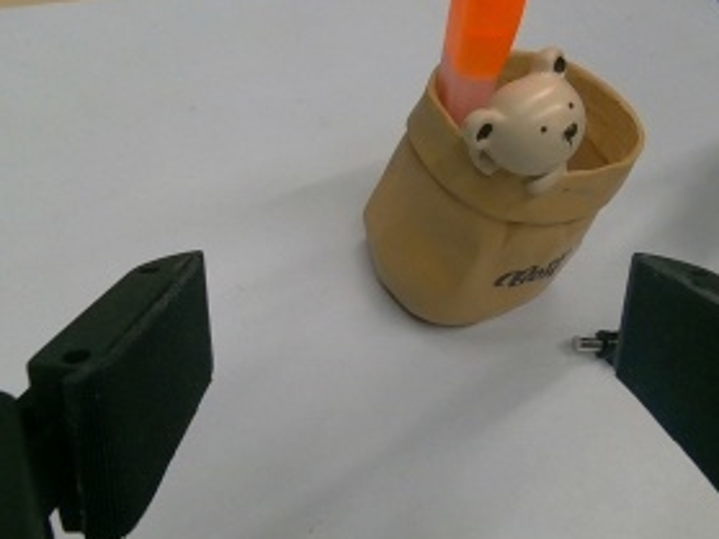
what depth is point (403, 202) at
In mm, please. Just the number. Answer: 195
Let me know the depth of point (637, 39). In mm, please. Just the number. Answer: 403
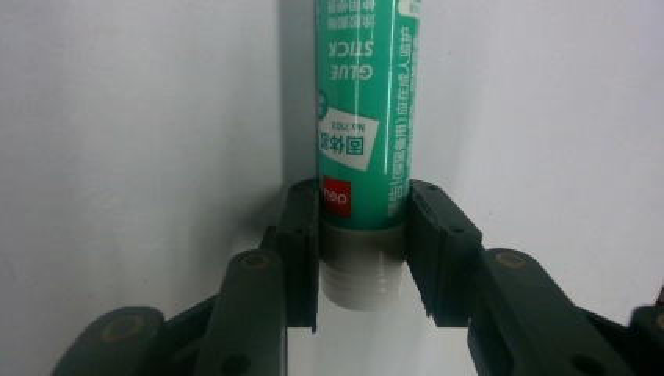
what depth is point (487, 254) at
In mm, please. Just the number. Answer: 65
Let me know the depth of point (227, 206). In mm, please. Just the number. Answer: 95
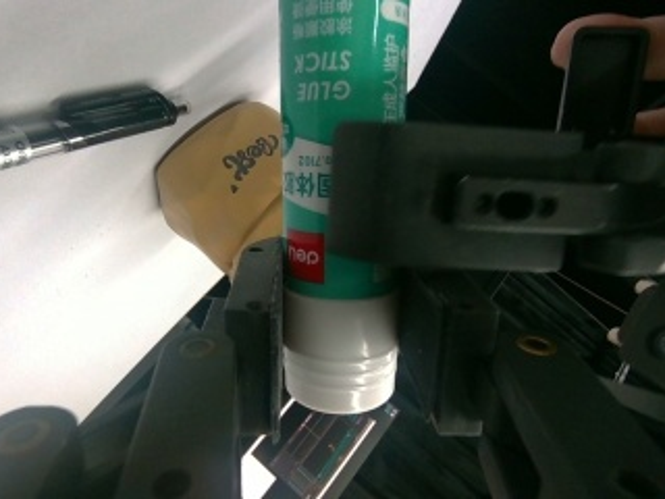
what depth is point (333, 115) at
In mm, please. Just the number. Answer: 73
Let me know the depth of point (316, 186). In mm, please. Just the number. Answer: 76
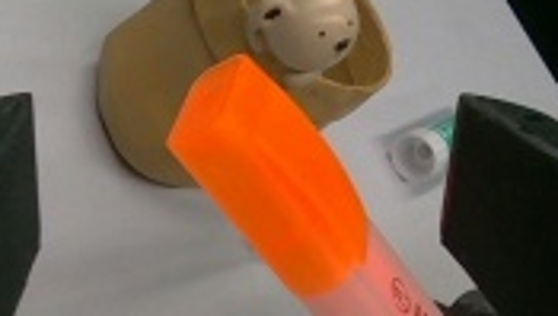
what depth is point (275, 33) at
In mm, please. Just the number. Answer: 194
Let me know the depth of point (514, 30). In mm, please. Just the number. Answer: 591
